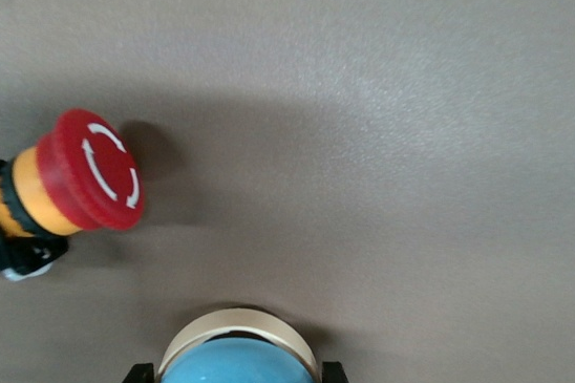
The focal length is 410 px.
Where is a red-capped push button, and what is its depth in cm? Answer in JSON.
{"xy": [87, 169], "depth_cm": 10.9}
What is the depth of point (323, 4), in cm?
12.8
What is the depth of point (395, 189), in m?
0.14
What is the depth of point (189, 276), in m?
0.15
